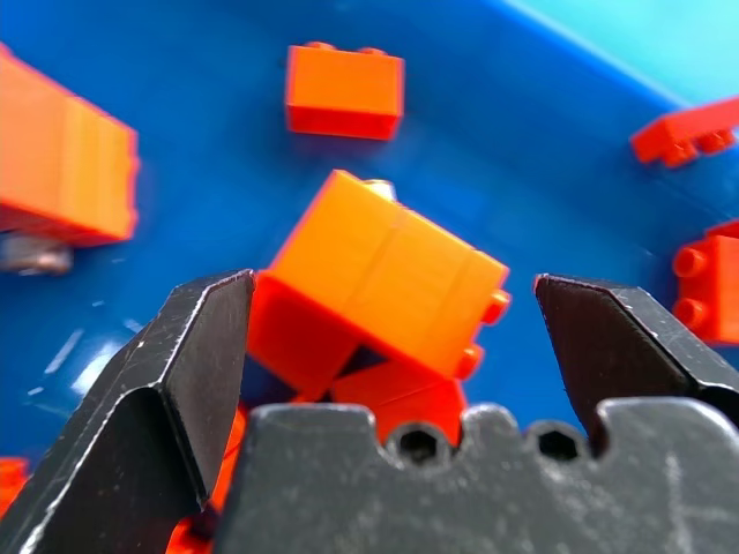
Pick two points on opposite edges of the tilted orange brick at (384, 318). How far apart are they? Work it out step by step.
Physical span: about 5.2 cm
Opposite edges: (277, 254), (471, 370)
Apparent span = sqrt((471 - 277)^2 + (370 - 254)^2) = 226 px
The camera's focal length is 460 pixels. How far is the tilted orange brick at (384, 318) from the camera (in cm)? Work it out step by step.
Distance = focal length * physical span / apparent span = 460 * 5.2 / 226 = 10.6 cm
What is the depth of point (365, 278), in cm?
10.4
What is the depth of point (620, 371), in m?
0.073
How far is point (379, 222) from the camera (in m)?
0.108
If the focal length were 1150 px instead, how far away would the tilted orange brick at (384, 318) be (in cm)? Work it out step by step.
Distance = focal length * physical span / apparent span = 1150 * 5.2 / 226 = 26.5 cm
